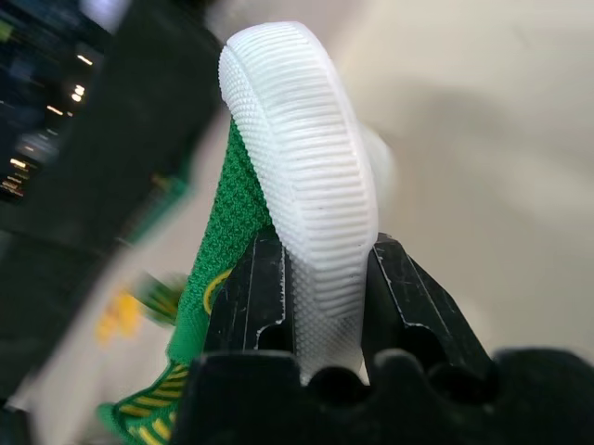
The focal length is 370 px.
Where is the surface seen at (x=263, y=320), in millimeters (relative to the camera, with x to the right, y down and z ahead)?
(-5, 16, 61)

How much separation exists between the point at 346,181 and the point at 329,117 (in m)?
0.014

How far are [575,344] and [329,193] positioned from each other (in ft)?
0.303

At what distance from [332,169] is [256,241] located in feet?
0.072

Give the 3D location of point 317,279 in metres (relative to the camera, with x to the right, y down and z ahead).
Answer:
(0.005, 0.011, 0.073)

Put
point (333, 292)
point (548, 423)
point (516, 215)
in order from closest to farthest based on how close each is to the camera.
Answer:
point (548, 423) → point (333, 292) → point (516, 215)

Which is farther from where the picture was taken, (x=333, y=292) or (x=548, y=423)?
(x=333, y=292)

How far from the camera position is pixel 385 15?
0.216 metres

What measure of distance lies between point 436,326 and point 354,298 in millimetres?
18

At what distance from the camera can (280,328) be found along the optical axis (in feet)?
0.200

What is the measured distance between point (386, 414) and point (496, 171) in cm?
11.9

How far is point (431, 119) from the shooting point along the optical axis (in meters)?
0.168

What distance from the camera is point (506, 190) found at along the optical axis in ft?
0.445

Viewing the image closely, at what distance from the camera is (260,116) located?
0.076 metres

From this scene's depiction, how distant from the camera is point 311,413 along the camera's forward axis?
0.169 ft

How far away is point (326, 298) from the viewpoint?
74 mm

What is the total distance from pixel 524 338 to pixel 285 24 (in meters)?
0.117

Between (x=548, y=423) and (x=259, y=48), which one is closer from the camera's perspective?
(x=548, y=423)

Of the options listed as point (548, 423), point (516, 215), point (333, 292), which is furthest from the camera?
point (516, 215)

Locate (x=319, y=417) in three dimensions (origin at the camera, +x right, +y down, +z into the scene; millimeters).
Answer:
(4, 27, 51)

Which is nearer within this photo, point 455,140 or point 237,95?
point 237,95

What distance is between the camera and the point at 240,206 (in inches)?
3.67

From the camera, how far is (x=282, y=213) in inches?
2.92
